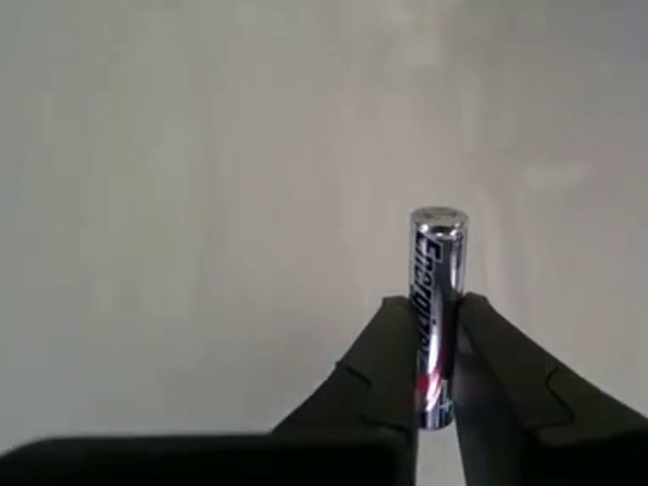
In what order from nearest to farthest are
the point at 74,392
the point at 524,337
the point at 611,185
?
1. the point at 524,337
2. the point at 74,392
3. the point at 611,185

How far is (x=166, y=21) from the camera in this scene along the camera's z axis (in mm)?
232

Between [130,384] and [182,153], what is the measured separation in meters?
0.09

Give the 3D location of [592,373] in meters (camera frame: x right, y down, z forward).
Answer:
(0.106, 0.052, 0.209)

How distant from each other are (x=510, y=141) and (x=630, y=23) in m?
0.09

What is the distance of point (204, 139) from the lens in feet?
0.73

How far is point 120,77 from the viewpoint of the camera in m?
0.23

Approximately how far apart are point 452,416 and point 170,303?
5.19 inches

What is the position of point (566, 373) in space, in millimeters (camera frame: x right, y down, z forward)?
(32, 17, 71)

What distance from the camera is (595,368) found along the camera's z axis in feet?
0.69

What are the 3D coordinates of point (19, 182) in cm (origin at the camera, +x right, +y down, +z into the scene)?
(-11.2, -2.3, 21.5)

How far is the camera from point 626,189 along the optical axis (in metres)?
0.23

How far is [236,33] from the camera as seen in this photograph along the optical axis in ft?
0.76

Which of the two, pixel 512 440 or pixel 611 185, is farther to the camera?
pixel 611 185

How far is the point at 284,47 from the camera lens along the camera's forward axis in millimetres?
232

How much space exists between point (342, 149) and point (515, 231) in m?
0.08

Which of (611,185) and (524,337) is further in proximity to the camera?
(611,185)

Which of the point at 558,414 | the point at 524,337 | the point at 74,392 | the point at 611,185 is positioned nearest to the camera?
the point at 558,414

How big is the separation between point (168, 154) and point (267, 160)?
3.8 centimetres

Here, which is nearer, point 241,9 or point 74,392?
point 74,392

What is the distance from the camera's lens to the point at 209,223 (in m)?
0.21

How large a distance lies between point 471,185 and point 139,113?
13.5cm

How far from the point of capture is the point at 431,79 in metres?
0.23
